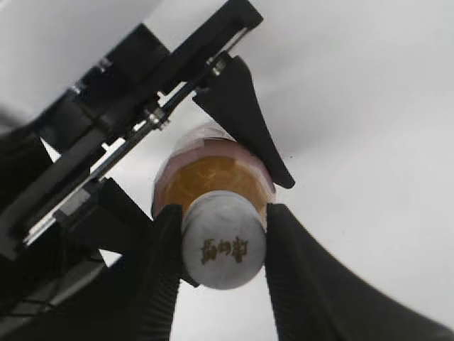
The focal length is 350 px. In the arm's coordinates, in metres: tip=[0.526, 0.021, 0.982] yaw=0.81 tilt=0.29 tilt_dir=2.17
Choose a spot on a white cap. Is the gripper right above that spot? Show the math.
White cap: pixel (223, 248)
Spot straight below the gripper: (225, 230)
Gap right in the picture ≈ -0.001 m
Gap up in the picture ≈ -0.003 m
Picture right, in the arm's axes = (cos(yaw), sin(yaw)) = (cos(0.81), sin(0.81)) = (0.689, 0.724)
Picture up, in the arm's axes = (-sin(yaw), cos(yaw)) = (-0.724, 0.689)
Move = gap right * picture right + gap up * picture up = -0.001 * (0.689, 0.724) + (-0.003) * (-0.724, 0.689) = (0.001, -0.003) m
Goal = tip + move = (0.526, 0.021) + (0.001, -0.003) = (0.527, 0.018) m
Length of the move = sqrt(0.001^2 + (-0.003)^2) = 0.003 m
Lined up (within 0.02 m)? 0.003 < 0.02, so yes
